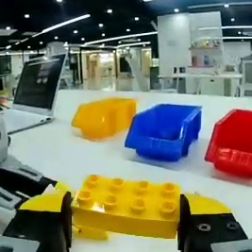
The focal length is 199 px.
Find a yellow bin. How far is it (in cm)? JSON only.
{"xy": [104, 116], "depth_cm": 49.6}
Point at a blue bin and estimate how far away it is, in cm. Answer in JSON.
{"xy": [165, 130], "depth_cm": 48.6}
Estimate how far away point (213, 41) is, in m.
3.721
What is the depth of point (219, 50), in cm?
365.9
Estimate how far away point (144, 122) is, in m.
0.430
